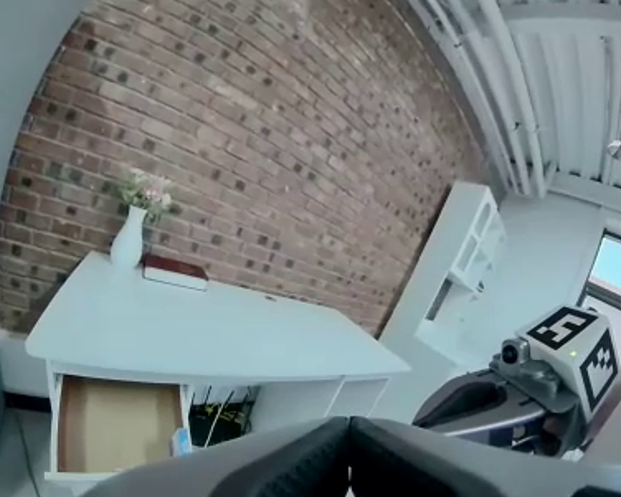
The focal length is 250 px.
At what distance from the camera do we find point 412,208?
183.9 cm

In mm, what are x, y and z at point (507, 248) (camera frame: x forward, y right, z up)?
(2731, 2595, 106)

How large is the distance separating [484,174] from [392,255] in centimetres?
168.5

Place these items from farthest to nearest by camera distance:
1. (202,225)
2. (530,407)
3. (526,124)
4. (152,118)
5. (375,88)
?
(526,124), (375,88), (202,225), (152,118), (530,407)

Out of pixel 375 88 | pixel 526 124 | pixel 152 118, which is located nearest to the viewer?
pixel 152 118

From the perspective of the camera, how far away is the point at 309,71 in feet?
3.761

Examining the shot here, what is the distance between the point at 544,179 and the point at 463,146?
147.8 centimetres

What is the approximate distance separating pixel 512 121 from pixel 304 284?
229.8 centimetres

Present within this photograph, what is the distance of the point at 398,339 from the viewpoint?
1.827m

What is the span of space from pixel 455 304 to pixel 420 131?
1.727m

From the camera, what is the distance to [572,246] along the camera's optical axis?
2142 millimetres

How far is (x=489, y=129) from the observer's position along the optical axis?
6.937ft

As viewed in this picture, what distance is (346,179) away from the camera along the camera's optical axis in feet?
4.692

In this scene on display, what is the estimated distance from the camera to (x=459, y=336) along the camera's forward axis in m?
2.214

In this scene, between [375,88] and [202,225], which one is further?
[375,88]

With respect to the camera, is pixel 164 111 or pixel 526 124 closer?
pixel 164 111

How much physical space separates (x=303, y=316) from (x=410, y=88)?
5.283 ft

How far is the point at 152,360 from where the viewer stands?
487 millimetres

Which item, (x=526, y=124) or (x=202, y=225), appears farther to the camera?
(x=526, y=124)

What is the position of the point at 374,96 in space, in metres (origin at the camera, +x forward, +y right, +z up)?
(1.378, 0.342, 0.908)

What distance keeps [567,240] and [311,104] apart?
3.370 metres

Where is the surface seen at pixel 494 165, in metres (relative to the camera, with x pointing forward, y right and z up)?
(2.492, 2.116, 1.082)

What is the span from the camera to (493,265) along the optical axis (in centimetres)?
234.0
